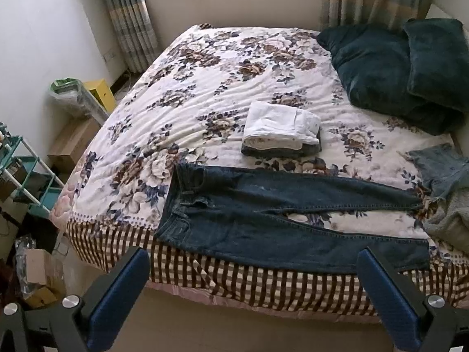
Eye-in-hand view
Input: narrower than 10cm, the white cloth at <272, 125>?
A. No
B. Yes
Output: A. No
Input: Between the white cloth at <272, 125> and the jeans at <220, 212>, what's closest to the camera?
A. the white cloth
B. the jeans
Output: B. the jeans
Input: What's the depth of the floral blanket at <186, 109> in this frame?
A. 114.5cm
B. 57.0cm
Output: A. 114.5cm
